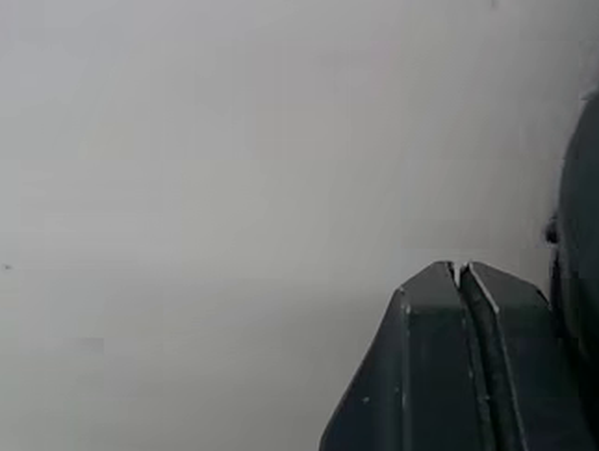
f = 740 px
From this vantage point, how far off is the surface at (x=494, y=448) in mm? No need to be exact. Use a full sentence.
Relative to the camera, the surface at (x=494, y=448) sits at a depth of 61 millimetres.
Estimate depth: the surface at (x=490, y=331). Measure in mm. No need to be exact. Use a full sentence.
The surface at (x=490, y=331) lies at roughly 71 millimetres from the camera.
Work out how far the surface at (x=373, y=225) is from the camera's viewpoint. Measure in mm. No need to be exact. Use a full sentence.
In this image, the depth of the surface at (x=373, y=225) is roughly 130 millimetres.
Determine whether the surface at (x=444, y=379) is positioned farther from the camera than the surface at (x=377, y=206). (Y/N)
N
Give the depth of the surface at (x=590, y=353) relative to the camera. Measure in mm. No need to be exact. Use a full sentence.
The distance between the lens and the surface at (x=590, y=353) is 67 millimetres.
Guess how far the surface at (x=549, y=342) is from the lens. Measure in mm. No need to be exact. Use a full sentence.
The surface at (x=549, y=342) is at a depth of 67 millimetres.
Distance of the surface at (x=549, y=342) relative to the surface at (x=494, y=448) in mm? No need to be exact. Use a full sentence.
The distance separating the surface at (x=494, y=448) and the surface at (x=549, y=342) is roughly 13 millimetres.
